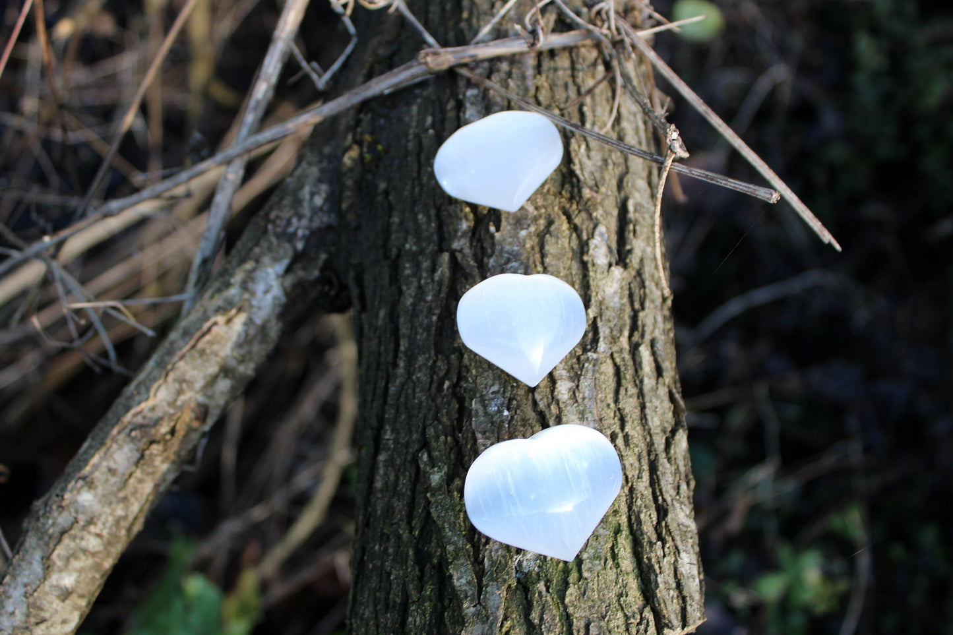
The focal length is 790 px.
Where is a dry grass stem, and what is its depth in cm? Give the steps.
Pixel: (729, 136)
Edge pixels: (618, 22), (839, 249)
Span in pixels = sqrt((839 - 618)^2 + (249 - 22)^2) = 317 px
Physical span ≈ 13.8 cm
Distance from the camera = focal length * physical span / span in pixels = 790 * 13.8 / 317 = 34.4 cm
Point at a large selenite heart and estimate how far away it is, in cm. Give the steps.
Pixel: (543, 488)
Edge pixels: (467, 513), (621, 465)
Span in pixels = sqrt((621 - 467)^2 + (513 - 465)^2) = 161 px
Physical span ≈ 6.1 cm
Distance from the camera = focal length * physical span / span in pixels = 790 * 6.1 / 161 = 29.9 cm
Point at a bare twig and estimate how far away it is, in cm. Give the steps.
Pixel: (624, 146)
Edge pixels: (456, 68), (775, 200)
Span in pixels = sqrt((775 - 456)^2 + (200 - 68)^2) = 345 px
Physical span ≈ 13.7 cm
Distance from the camera = focal length * physical span / span in pixels = 790 * 13.7 / 345 = 31.4 cm
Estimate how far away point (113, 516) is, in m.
0.355
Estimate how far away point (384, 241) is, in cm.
36.0
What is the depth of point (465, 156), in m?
0.338
